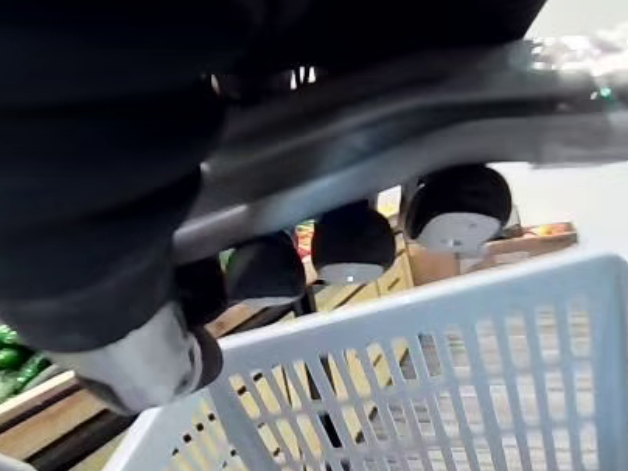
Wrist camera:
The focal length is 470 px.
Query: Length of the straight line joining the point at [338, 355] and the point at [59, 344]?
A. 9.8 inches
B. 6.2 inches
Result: A
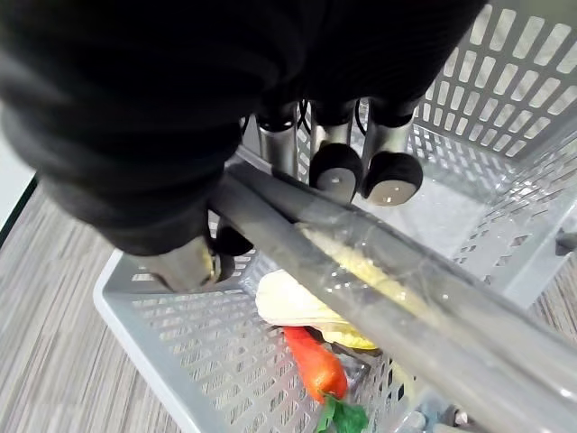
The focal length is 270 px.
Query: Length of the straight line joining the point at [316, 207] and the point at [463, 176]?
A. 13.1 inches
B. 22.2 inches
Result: A
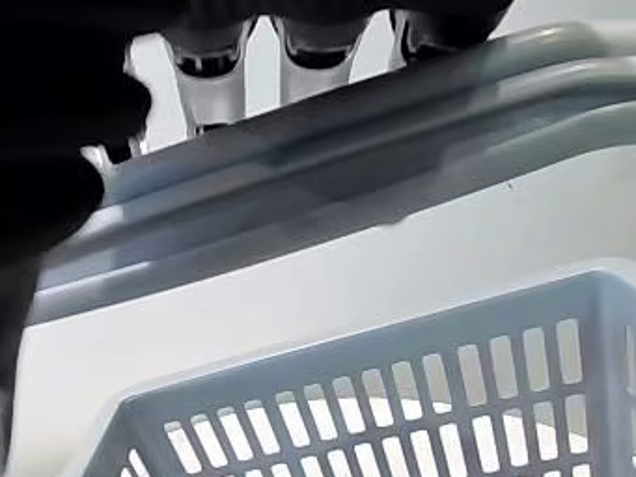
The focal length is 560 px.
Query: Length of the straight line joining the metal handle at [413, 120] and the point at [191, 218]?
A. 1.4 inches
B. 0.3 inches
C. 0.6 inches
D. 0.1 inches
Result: A
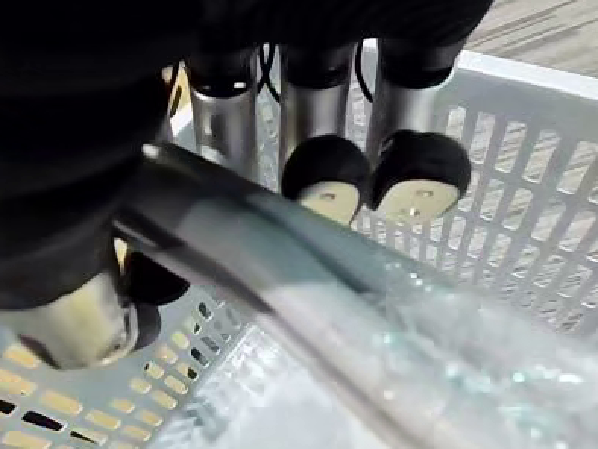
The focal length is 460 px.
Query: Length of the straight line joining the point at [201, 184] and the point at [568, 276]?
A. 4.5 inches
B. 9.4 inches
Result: B
